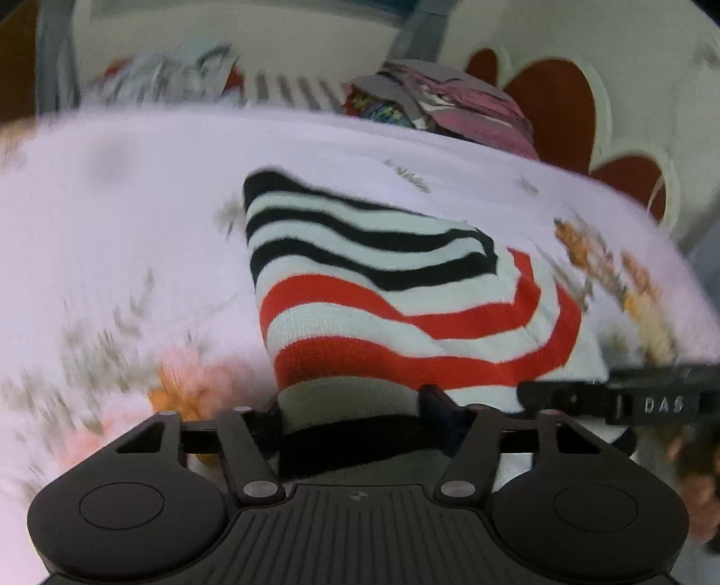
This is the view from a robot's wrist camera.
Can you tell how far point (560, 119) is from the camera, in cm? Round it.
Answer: 102 cm
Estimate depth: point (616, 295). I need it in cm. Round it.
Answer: 35 cm
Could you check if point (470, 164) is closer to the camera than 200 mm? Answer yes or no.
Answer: no
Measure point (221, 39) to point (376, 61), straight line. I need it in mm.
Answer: 816 mm
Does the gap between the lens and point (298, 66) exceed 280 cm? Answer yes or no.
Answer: no
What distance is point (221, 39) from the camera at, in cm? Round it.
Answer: 109 cm
